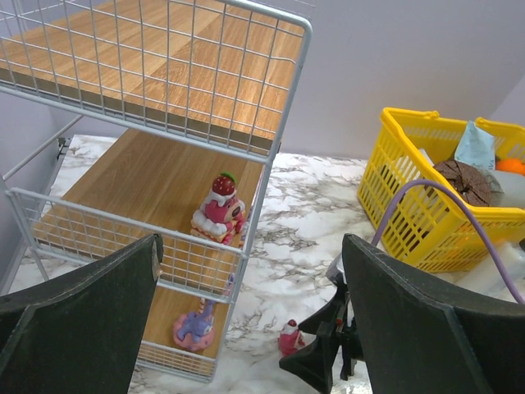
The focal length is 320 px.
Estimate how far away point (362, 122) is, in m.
0.905
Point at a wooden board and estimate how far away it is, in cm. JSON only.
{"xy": [135, 90], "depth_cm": 19.5}
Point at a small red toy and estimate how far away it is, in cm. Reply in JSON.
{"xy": [290, 342], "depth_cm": 48.9}
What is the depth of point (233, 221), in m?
0.327
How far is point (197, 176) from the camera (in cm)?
39.6
